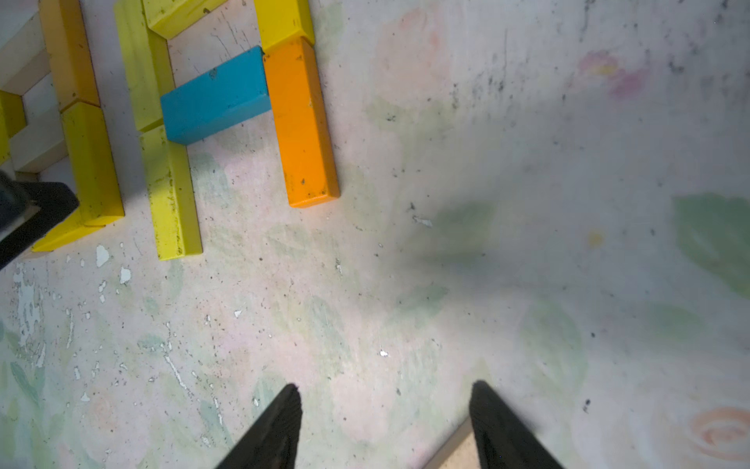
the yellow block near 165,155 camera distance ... 19.3 cm
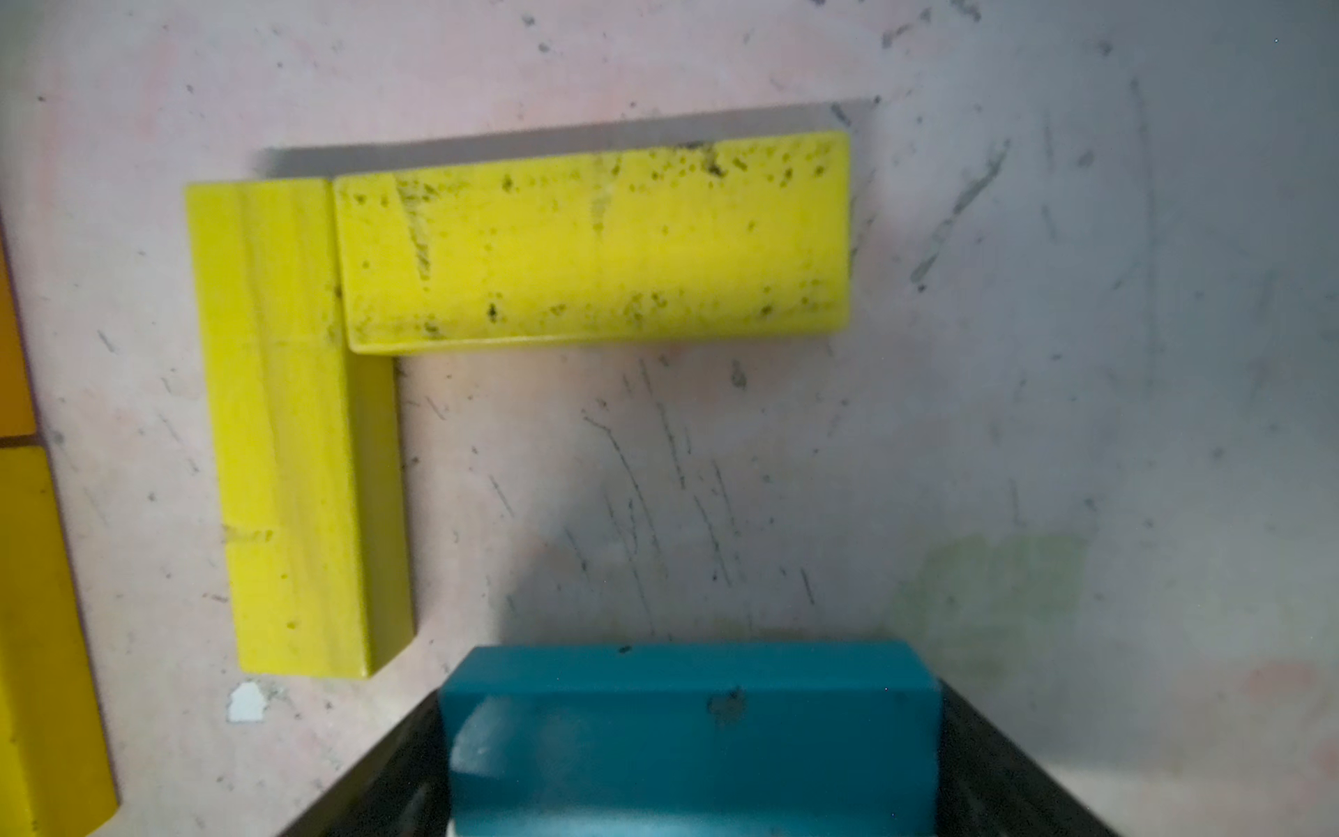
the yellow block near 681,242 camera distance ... 8.2 cm
